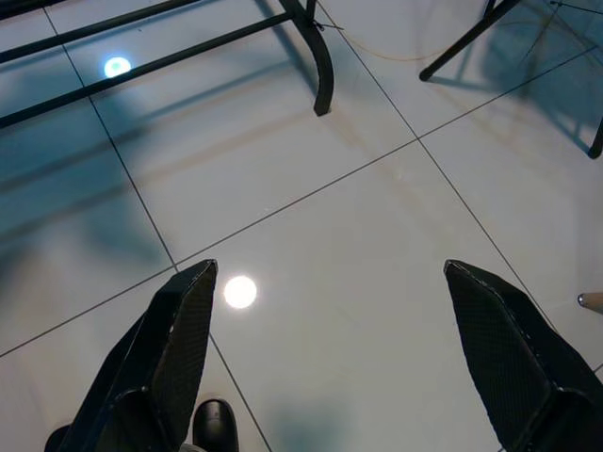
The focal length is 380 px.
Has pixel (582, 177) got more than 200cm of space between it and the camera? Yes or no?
No.

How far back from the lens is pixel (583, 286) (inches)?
33.0in.

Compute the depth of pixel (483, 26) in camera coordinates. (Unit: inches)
32.2in.

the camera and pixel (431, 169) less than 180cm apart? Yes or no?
Yes.

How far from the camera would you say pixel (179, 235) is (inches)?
30.3in.

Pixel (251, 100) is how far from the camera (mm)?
900mm.

